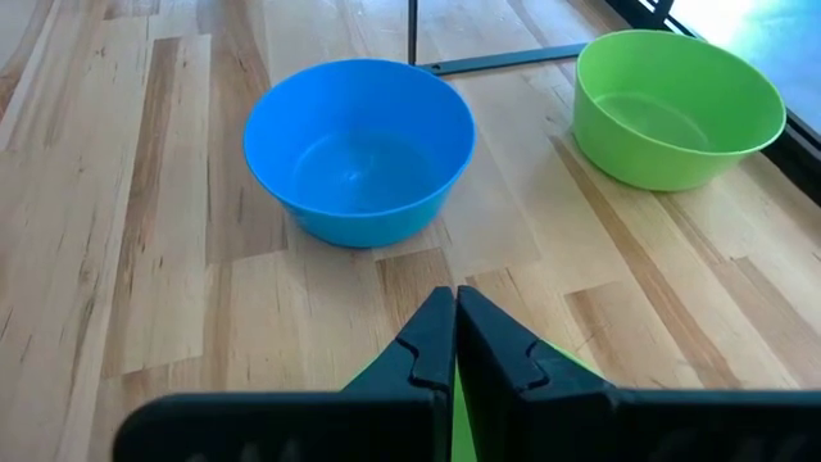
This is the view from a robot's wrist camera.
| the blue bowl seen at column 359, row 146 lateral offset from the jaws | Left 0.05 meters. |
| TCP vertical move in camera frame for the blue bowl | Up. |
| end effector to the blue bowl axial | 0.18 meters. |
